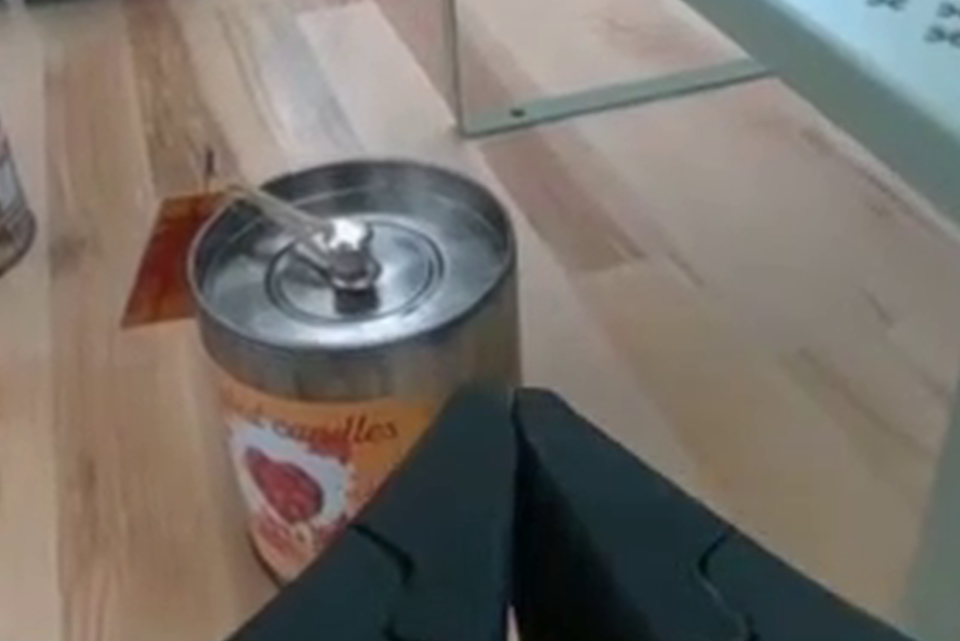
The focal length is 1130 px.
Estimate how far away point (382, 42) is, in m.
0.553
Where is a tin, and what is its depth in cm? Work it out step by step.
Pixel: (344, 351)
Edge pixels: (218, 393), (517, 318)
Apparent span = √((517 - 218)² + (393 - 318)²) = 308 px
True span ≈ 6.8 cm
Distance from the camera = focal length × true span / apparent span = 1130 × 6.8 / 308 = 24.9 cm
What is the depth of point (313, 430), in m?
0.239
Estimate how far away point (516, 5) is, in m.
0.579
